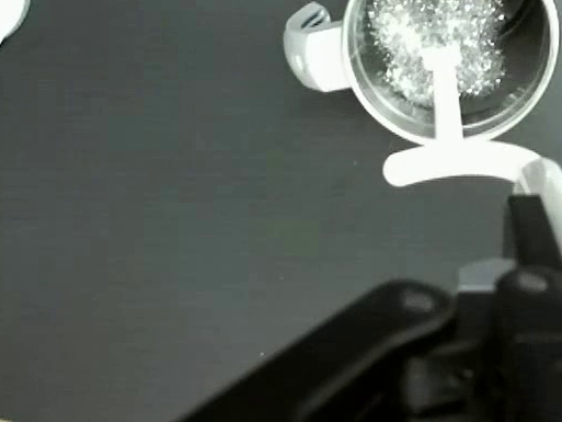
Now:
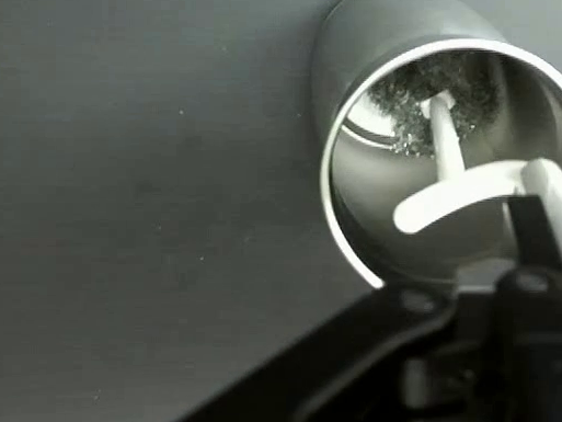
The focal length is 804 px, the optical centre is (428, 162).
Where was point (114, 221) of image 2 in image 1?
[285, 136]
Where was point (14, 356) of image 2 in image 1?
[219, 246]
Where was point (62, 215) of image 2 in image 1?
[246, 132]
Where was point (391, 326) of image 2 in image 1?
on the gripper
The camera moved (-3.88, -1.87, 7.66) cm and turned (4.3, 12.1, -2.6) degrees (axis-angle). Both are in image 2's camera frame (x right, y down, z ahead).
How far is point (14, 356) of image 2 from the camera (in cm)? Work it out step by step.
In image 1: (219, 246)
Lens distortion: small
Without the rotation = (219, 246) rotated by (-4.3, -12.1, 2.6) degrees = (15, 303)
Disparity in y = 303 - 356 = -53 px
Pixels from centre = 303 - 162 = 141 px
Depth = (focal length · move down - pixels from centre · move ahead) / disparity = (804 · (-1.87) - 141 · 7.66) / (-53) = (-1503.48 - 1080.06) / (-53) = -2583.54 / (-53) = 48.7 cm
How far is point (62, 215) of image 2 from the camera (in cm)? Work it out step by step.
In image 1: (246, 132)
Lens distortion: small
Without the rotation = (246, 132) rotated by (-4.3, -12.1, 2.6) degrees = (56, 180)
Disparity in y = 180 - 215 = -35 px
Pixels from centre = 180 - 162 = 18 px
Depth = (focal length · move down - pixels from centre · move ahead) / disparity = (804 · (-1.87) - 18 · 7.66) / (-35) = (-1503.48 - 137.88) / (-35) = -1641.36 / (-35) = 46.9 cm
